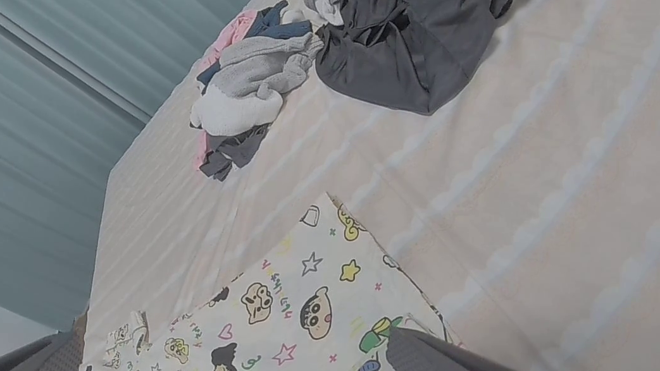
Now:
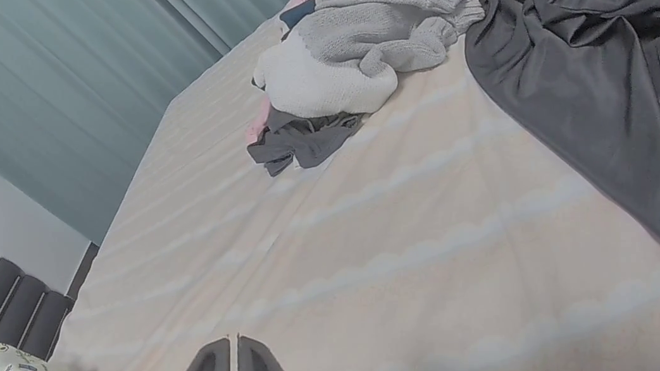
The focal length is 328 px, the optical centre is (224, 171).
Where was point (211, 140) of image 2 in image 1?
[164, 182]
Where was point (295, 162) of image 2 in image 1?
[234, 166]
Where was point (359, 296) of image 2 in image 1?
[293, 207]
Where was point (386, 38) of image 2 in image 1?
[269, 74]
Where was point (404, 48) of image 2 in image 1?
[281, 78]
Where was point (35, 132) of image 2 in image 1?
out of view
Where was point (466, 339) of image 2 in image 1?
[348, 194]
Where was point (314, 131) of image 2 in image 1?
[240, 143]
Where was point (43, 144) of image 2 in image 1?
out of view
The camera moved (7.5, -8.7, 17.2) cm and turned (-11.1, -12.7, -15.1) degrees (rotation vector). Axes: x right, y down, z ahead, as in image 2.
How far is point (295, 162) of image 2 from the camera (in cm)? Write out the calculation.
Match in image 1: (234, 166)
Lens distortion: small
With the camera's turn undone = (234, 166) rotated by (11.1, 12.7, 15.1) degrees = (319, 114)
Shift in y = 114 - 162 = -48 px
Pixels from centre = 114 - 171 = -57 px
Depth = (focal length * move down - pixels from centre * move ahead) / shift = (328 * (-8.7) - (-57) * 17.2) / (-48) = (-2853.6 - (-980.4)) / (-48) = -1873.2 / (-48) = 39.0 cm
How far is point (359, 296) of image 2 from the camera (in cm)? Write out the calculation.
Match in image 1: (293, 207)
Lens distortion: too large to triangulate
Depth by eye: about 21.4 cm
